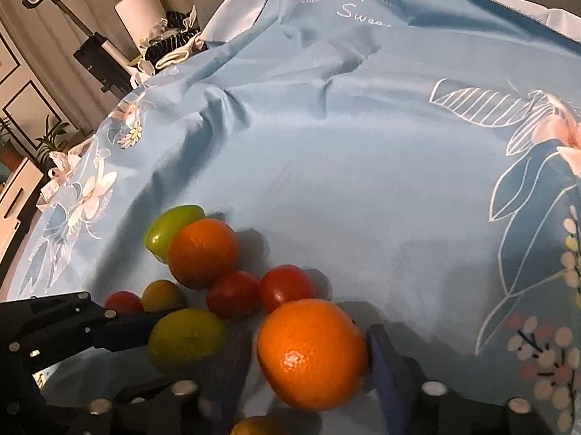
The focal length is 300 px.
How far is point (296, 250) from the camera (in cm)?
17.1
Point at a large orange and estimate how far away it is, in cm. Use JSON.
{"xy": [311, 355], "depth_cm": 9.7}
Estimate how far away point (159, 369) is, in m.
0.13
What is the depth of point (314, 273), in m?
0.16
